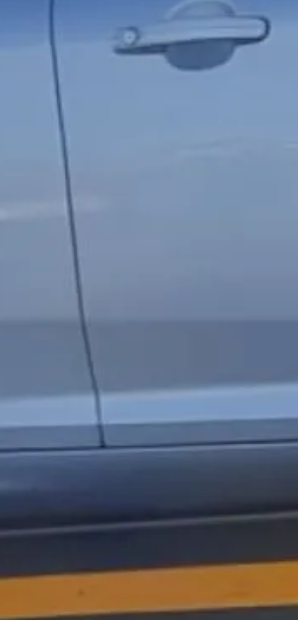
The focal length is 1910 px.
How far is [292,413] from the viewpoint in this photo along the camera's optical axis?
97.0 inches

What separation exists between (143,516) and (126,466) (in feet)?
0.60

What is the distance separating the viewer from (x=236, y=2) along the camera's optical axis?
2.52 m

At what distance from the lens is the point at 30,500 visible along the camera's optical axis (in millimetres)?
2477

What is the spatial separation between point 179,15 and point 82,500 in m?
0.65

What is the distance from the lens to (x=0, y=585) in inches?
91.4

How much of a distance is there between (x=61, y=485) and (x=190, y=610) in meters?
0.33

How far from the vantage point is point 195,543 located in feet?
7.43

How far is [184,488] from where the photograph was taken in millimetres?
2377

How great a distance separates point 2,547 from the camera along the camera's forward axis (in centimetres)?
233

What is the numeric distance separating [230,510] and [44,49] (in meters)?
0.70

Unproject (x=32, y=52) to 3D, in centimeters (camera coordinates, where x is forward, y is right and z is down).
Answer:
(259, -16, -35)

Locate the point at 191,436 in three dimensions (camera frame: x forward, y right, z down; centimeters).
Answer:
(250, 6, 17)

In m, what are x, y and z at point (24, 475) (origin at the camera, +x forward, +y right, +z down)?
(2.56, -0.17, 0.22)

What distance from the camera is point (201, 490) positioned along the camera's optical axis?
7.73 ft

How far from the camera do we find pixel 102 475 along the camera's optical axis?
251 cm
